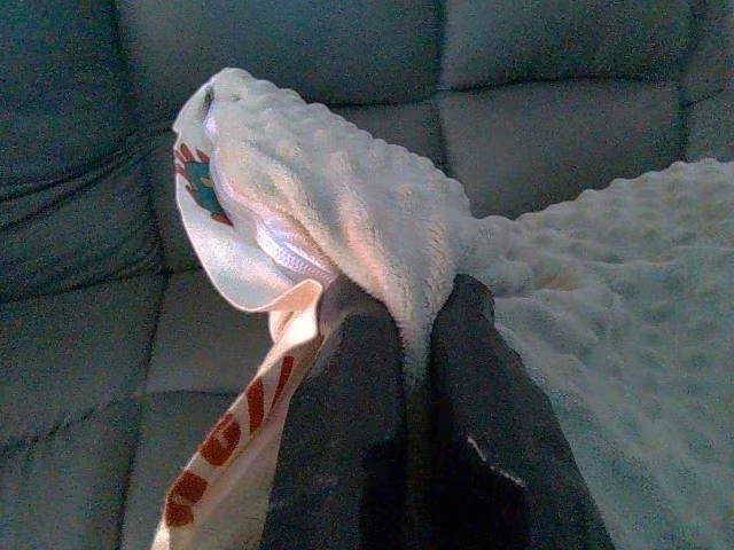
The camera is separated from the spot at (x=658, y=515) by 8.0 centimeters.
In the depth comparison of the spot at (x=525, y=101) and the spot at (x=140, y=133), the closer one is the spot at (x=140, y=133).
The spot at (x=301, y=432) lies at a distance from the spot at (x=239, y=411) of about 3.2 centimeters.
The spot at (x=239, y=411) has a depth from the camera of 8.9 centimeters.
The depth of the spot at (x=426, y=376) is 7.4 centimeters.
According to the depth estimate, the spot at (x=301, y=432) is 6.1 centimeters from the camera.
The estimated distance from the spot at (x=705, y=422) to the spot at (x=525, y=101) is 84.0 centimeters.
